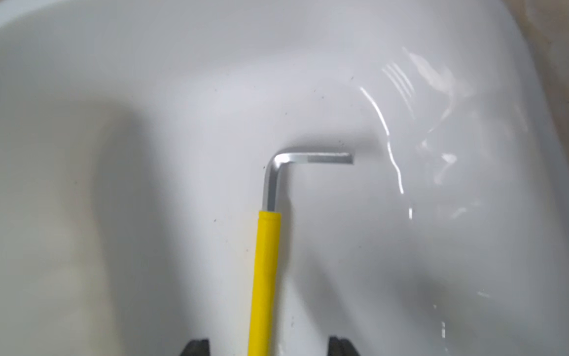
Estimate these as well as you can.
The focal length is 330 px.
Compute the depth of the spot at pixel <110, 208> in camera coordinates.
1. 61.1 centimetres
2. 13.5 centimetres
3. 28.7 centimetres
2.
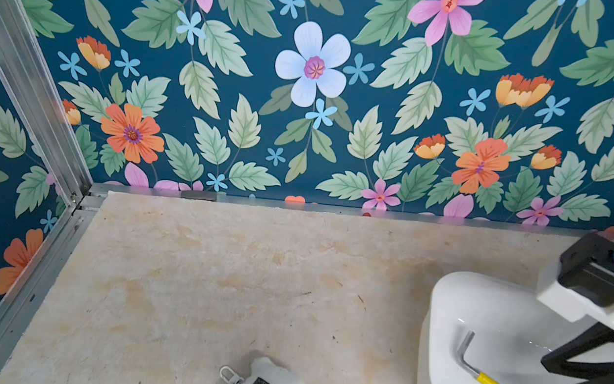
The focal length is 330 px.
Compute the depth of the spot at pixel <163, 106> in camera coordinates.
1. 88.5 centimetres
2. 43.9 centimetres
2.
